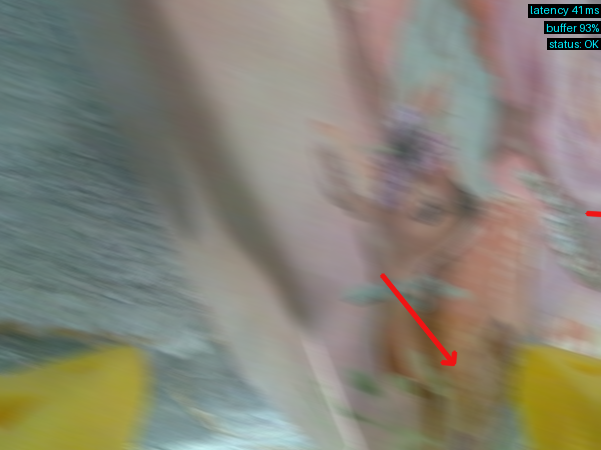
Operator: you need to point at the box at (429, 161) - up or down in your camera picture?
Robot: up
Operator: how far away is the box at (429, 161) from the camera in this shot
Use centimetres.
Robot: 7.5 centimeters
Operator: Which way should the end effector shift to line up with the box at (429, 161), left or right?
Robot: right
